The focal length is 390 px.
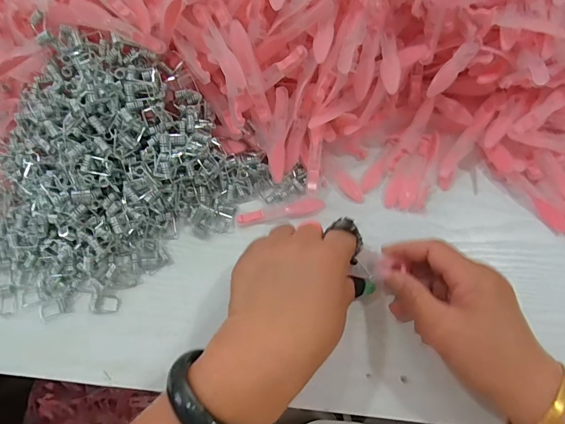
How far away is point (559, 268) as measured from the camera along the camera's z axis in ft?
1.075

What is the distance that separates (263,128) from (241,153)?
0.031 meters

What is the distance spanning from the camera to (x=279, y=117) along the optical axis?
335 mm

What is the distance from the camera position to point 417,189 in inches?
13.72

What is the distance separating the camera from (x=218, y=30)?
1.040 ft

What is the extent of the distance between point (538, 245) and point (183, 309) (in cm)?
30.3

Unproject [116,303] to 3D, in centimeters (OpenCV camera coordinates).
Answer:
(-13.7, 7.6, 32.6)

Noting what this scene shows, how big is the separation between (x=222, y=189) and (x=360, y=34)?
0.172 metres

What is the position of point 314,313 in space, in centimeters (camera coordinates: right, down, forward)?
(2.0, 6.2, 24.2)

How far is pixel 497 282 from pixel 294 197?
17.3 centimetres

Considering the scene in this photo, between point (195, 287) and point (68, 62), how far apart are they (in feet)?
0.699

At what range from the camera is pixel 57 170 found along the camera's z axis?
1.055 feet

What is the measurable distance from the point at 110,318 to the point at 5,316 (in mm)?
87

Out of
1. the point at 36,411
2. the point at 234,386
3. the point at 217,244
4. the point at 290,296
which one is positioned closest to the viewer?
the point at 234,386

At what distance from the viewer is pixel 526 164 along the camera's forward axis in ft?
1.137

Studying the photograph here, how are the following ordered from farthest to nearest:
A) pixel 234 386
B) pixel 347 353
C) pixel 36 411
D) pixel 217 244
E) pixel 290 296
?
pixel 36 411 → pixel 217 244 → pixel 347 353 → pixel 290 296 → pixel 234 386

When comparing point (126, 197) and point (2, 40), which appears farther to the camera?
point (2, 40)

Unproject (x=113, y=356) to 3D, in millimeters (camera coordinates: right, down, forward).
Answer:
(-133, 114, 311)

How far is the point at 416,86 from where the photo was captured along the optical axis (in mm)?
355

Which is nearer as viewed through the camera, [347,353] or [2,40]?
[347,353]

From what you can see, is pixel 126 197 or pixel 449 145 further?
pixel 449 145

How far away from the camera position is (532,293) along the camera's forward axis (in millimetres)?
324

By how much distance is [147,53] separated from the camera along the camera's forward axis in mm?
320
